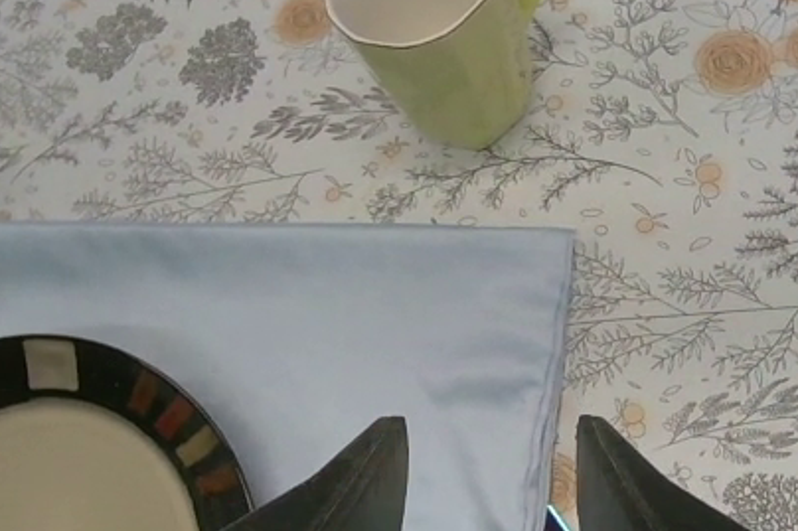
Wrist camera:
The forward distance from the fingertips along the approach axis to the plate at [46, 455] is 13 cm.
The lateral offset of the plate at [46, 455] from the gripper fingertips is 23 cm left.
